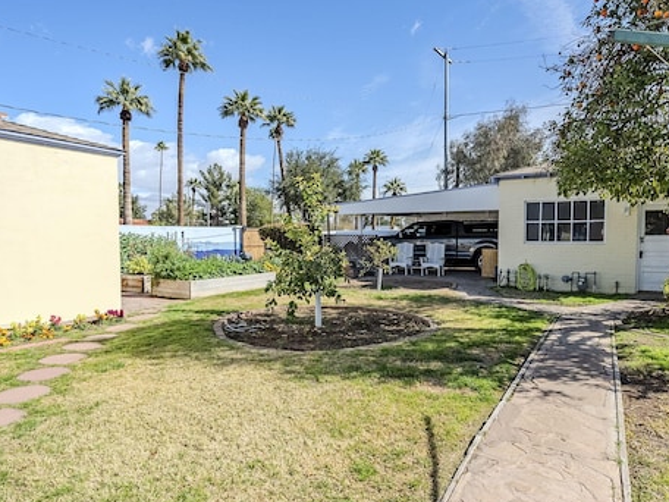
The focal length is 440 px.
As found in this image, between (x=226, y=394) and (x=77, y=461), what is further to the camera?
(x=226, y=394)

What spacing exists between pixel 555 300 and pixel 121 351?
8513mm

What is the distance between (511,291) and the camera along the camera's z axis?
10.9 m

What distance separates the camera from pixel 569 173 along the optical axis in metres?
7.34

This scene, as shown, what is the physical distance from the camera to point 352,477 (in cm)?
271

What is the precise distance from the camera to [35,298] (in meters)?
7.31

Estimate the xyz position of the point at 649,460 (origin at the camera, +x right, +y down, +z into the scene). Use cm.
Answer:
(213, 141, 273)

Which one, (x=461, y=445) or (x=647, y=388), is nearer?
(x=461, y=445)

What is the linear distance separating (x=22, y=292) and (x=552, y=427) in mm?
7476

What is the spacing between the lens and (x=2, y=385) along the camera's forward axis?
4.77m

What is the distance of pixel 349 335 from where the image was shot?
6.41m

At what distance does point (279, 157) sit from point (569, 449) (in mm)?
31561

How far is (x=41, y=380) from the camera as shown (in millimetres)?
4925

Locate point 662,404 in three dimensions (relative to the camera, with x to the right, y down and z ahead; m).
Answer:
(2.96, 1.39, 3.63)

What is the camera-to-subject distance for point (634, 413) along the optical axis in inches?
138

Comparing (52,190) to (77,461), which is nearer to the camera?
(77,461)

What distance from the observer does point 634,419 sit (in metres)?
3.39

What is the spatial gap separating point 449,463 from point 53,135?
7.82 metres

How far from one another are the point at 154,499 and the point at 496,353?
4.10 meters

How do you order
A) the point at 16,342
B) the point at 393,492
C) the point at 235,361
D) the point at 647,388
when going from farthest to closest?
the point at 16,342, the point at 235,361, the point at 647,388, the point at 393,492

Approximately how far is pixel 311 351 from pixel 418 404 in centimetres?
214

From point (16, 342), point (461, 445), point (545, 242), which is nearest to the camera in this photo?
point (461, 445)

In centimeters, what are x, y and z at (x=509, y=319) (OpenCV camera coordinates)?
(313, 121, 744)
